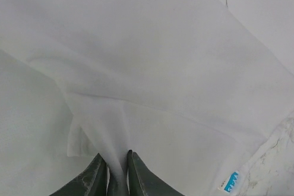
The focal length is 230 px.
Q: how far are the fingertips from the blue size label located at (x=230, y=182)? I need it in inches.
5.5 inches

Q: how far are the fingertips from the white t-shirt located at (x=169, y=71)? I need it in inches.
3.0 inches

